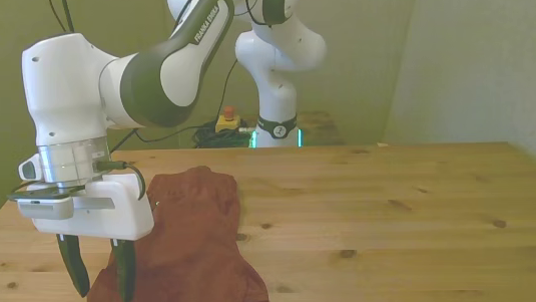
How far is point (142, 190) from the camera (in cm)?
48.3
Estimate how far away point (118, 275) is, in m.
0.512
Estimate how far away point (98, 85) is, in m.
0.512
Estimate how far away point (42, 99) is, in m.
0.457
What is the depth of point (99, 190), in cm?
48.1
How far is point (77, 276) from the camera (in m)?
0.565
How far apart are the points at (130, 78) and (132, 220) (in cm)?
16.7
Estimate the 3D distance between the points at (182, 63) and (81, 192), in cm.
20.5
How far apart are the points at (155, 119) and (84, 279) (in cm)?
26.8
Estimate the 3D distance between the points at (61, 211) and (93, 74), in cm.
18.6
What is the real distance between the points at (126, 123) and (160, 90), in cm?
9.4
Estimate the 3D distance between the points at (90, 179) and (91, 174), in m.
0.007
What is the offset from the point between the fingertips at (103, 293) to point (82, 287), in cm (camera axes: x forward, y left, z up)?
1.8, 3.6, 0.3
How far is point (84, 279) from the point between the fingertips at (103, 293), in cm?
4.3
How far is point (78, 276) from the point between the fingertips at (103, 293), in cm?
4.7
